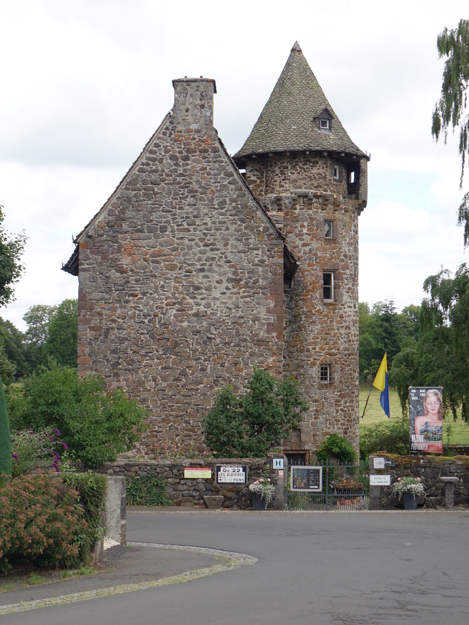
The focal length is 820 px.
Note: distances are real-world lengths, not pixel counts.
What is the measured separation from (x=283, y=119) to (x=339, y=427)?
39.9 ft

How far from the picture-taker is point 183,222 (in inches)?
1051

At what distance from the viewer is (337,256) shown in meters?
31.2

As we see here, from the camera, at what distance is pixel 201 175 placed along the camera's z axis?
1055 inches

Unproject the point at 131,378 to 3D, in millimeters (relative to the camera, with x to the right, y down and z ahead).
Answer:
(-3288, 2112, 26156)

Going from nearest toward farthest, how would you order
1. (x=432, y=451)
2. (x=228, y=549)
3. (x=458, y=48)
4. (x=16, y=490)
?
(x=16, y=490)
(x=228, y=549)
(x=432, y=451)
(x=458, y=48)

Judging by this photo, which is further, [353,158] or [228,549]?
[353,158]

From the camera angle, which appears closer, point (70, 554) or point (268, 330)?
point (70, 554)

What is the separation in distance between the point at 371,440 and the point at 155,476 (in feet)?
55.6

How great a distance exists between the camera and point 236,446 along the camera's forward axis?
77.7 feet

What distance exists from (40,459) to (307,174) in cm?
1745

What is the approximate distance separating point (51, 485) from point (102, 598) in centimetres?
265

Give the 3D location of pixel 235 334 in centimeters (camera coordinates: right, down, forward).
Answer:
(4, 71, 2653)

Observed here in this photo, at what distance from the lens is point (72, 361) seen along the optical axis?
79250 mm

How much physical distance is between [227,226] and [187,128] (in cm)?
346

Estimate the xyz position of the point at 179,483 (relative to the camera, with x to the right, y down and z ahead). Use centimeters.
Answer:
(-146, 453, 2180)

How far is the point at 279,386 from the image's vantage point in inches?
985

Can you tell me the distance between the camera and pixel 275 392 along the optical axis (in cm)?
2470

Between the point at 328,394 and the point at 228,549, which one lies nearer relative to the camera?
the point at 228,549

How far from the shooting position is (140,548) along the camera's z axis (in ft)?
48.1

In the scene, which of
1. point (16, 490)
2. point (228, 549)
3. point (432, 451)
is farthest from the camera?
point (432, 451)

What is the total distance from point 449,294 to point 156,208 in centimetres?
1200

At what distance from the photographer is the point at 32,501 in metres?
11.8
